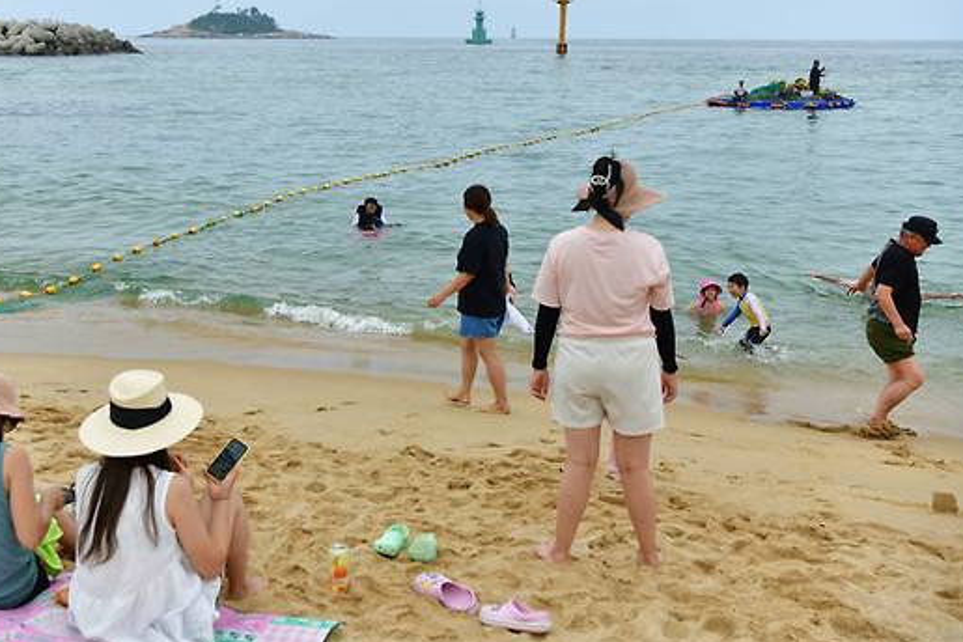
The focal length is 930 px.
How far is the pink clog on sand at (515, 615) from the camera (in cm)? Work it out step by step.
Edges: (480, 607), (552, 625)
True span ≈ 30.3 cm
Apparent span = √((552 − 480)² + (625 − 607)²) = 74 px
Depth = focal length × true span / apparent span = 930 × 30.3 / 74 = 380.8 cm
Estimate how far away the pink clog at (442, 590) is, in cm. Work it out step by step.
Edges: (414, 577), (478, 608)
True span ≈ 30.6 cm
Apparent span = √((478 − 414)² + (608 − 577)²) = 71 px
Depth = focal length × true span / apparent span = 930 × 30.6 / 71 = 400.8 cm
